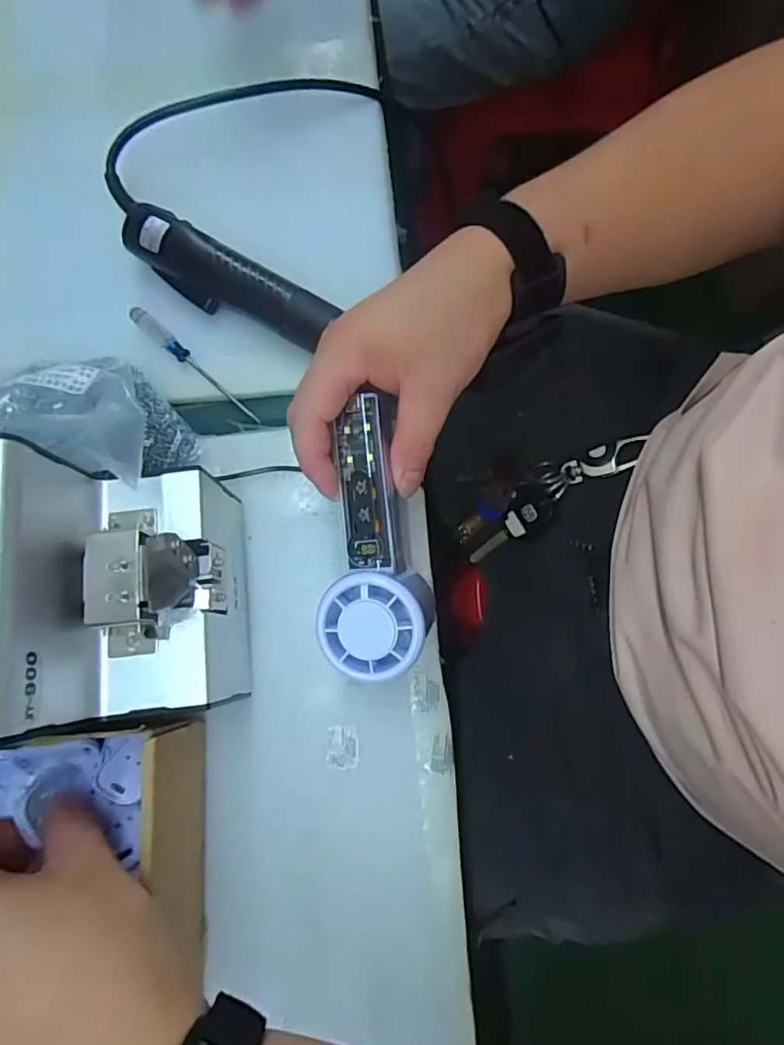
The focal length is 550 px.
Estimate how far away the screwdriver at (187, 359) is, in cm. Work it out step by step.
Edge pixels: (128, 311), (261, 423)
Real size across the line of sight ≈ 12.2 cm
Size in the image = sqrt((261 - 128)^2 + (423 - 311)^2) = 174 px
Distance from the camera = focal length * real size / size in the image = 550 * 12.2 / 174 = 38.6 cm
